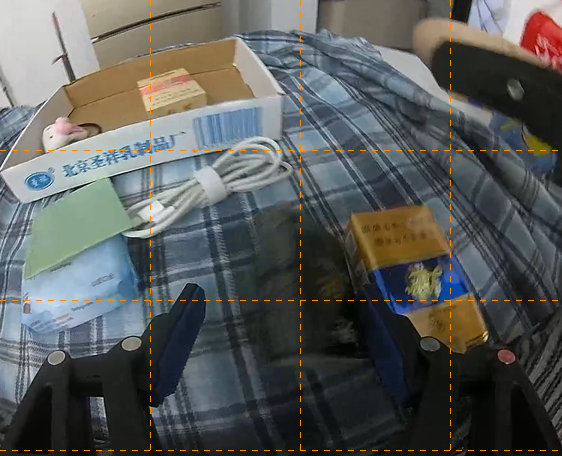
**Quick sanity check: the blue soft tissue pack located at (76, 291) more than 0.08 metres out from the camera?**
Yes

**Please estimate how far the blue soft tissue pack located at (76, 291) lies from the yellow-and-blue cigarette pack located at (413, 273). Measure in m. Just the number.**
0.166

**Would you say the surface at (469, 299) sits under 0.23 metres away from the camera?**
Yes

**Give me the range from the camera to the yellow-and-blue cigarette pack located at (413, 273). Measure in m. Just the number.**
0.122

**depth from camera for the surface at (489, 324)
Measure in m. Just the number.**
0.121

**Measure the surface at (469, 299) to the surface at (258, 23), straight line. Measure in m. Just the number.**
1.496

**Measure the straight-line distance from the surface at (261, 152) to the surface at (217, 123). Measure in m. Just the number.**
0.038

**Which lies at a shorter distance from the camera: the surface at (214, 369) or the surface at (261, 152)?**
surface at (214, 369)

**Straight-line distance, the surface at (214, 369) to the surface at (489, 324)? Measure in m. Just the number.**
0.151

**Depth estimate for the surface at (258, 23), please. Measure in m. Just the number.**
1.139

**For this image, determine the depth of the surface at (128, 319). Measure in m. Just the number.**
0.127

